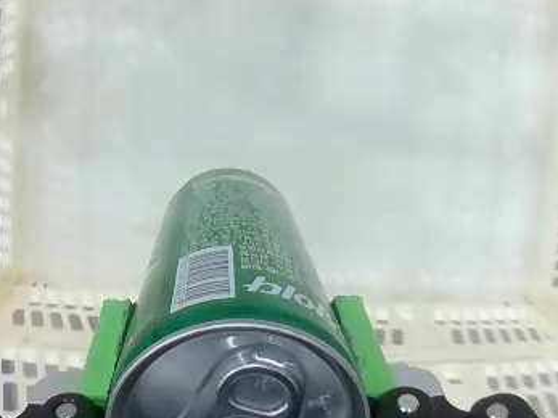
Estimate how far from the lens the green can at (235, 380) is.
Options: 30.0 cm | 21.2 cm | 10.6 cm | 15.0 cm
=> 10.6 cm
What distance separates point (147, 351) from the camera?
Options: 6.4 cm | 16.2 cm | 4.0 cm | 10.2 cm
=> 10.2 cm
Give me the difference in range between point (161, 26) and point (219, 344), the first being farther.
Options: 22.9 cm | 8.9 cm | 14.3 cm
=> 22.9 cm
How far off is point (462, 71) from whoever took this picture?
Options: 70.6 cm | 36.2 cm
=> 36.2 cm
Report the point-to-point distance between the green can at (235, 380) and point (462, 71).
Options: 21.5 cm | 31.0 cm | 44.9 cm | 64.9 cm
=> 31.0 cm
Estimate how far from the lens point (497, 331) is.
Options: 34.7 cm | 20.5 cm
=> 34.7 cm
